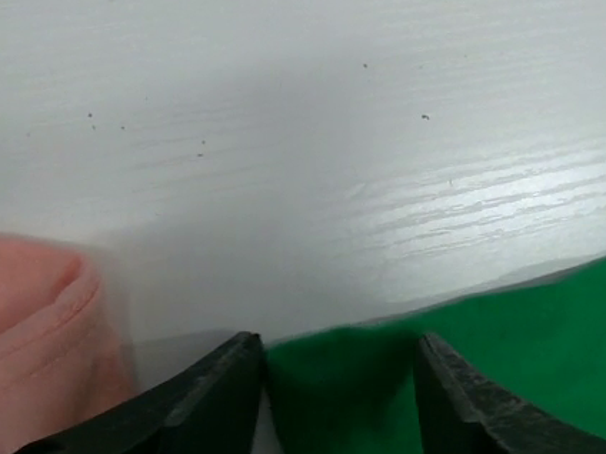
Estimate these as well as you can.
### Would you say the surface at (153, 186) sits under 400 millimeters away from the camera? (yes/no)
Yes

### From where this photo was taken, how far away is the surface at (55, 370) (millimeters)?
128 millimeters

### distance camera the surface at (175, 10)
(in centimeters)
15.4 centimeters

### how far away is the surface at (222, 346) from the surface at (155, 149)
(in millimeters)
56 millimeters

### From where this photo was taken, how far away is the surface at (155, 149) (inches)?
6.0 inches

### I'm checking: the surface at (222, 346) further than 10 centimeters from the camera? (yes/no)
Yes

